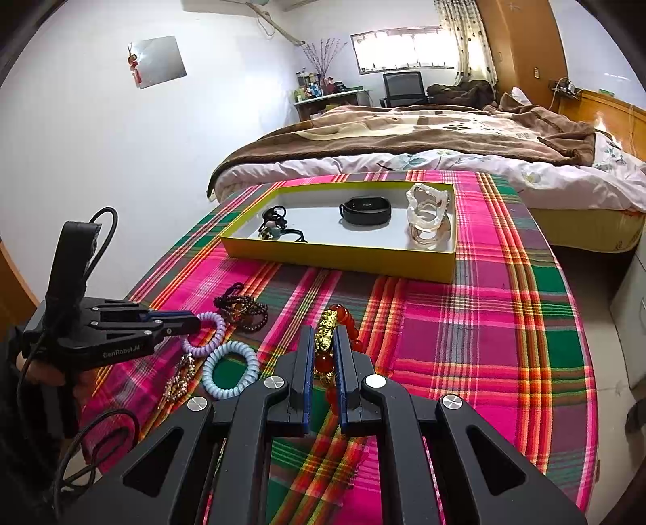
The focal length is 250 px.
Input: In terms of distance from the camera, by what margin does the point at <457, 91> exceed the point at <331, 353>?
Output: Approximately 1.525 meters.
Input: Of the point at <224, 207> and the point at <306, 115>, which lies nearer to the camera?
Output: The point at <224, 207>.
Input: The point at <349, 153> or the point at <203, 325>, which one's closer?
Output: The point at <203, 325>.
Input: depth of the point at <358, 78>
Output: Approximately 2.183 meters.
